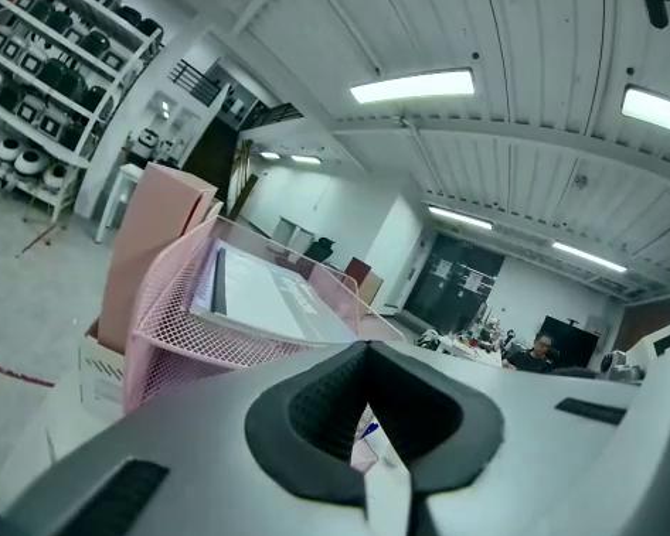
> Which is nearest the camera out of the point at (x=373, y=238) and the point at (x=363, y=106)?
The point at (x=363, y=106)
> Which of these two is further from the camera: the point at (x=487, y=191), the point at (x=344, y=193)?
The point at (x=344, y=193)
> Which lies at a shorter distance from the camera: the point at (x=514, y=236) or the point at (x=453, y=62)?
The point at (x=453, y=62)
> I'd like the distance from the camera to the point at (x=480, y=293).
3.88 metres
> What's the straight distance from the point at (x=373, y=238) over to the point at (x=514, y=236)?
2.84 metres
